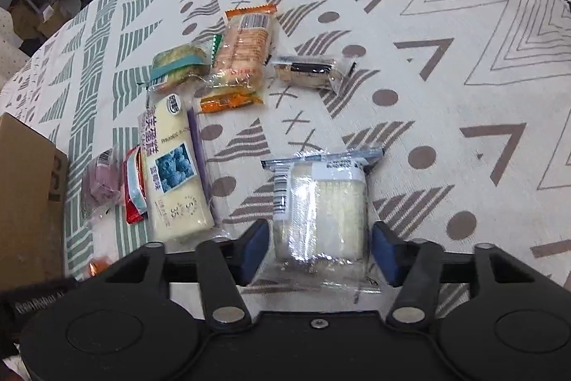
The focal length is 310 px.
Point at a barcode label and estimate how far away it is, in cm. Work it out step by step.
Pixel: (282, 172)
Edges: (279, 220), (283, 164)
Size in pixels = √((283 - 279)² + (220 - 164)²) = 56 px
True size ≈ 2.7 cm
Depth = focal length × true size / size in pixels = 310 × 2.7 / 56 = 14.9 cm
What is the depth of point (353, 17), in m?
0.232
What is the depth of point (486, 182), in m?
0.155
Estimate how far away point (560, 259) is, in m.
0.122
